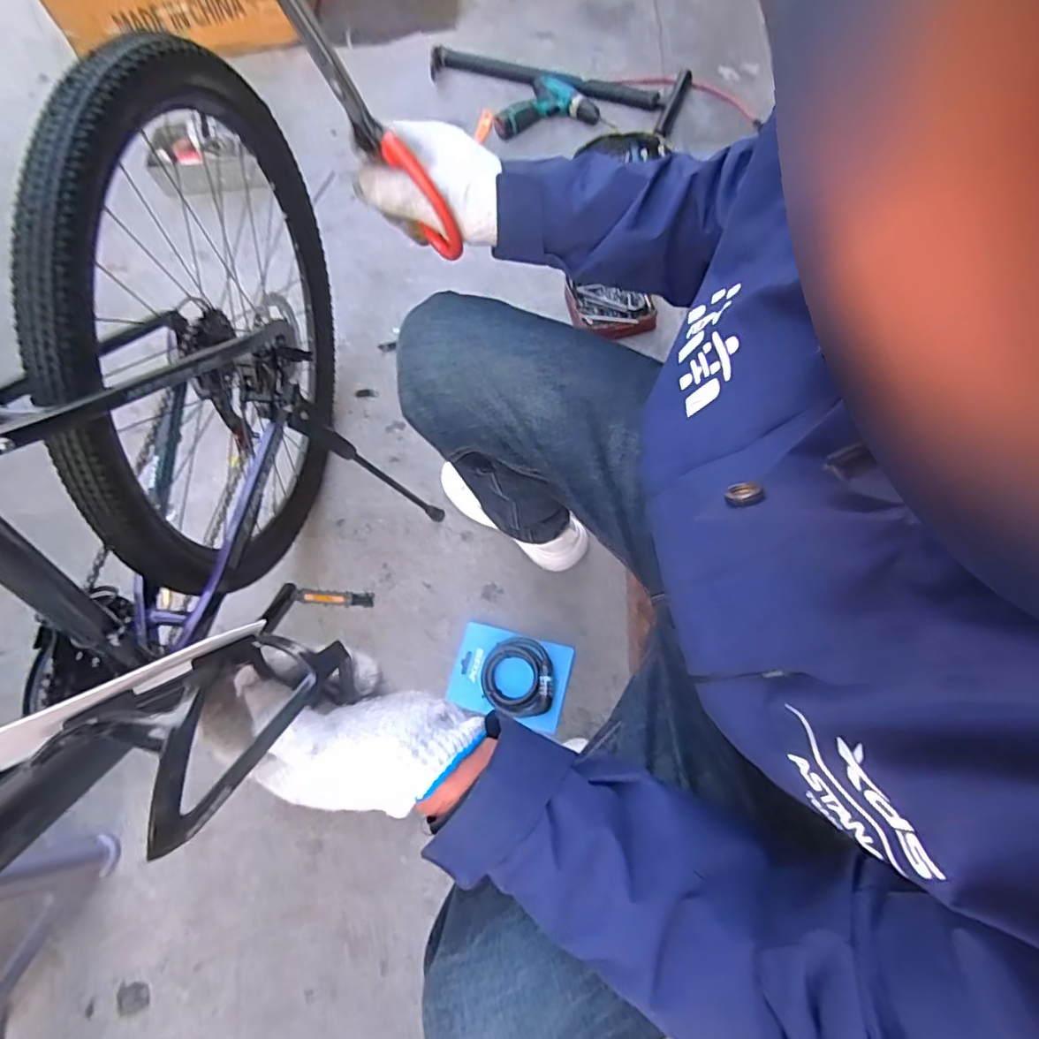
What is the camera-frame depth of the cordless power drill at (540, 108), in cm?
132.4
